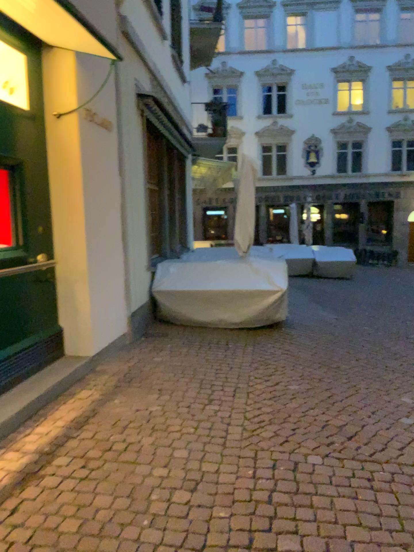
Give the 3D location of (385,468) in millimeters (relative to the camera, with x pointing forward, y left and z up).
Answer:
(2662, -1042, -1147)

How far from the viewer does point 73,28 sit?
11.1 feet

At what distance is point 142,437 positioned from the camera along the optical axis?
2.96 m

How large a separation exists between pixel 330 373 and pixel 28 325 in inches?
109

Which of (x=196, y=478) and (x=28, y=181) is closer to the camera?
(x=196, y=478)

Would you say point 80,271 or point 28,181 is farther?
point 80,271

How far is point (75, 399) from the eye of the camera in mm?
3559

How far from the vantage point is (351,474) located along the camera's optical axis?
258 cm

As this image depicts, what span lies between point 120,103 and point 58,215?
1481 millimetres

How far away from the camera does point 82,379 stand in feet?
13.1

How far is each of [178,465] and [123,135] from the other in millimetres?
3516

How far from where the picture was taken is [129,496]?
7.62 feet

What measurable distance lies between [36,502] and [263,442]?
1.38 metres

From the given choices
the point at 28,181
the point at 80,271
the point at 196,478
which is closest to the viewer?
the point at 196,478

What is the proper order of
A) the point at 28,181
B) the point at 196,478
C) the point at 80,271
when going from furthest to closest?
the point at 80,271 → the point at 28,181 → the point at 196,478

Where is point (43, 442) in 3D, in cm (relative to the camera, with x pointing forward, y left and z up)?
(285, 101, -107)

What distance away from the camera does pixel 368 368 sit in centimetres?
453

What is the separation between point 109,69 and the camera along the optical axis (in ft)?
15.1

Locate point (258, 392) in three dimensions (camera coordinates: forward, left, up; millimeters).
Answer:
(3848, -441, -1026)

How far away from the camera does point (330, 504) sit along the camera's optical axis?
2291 millimetres

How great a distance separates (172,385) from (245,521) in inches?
72.7

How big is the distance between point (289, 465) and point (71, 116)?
339 centimetres
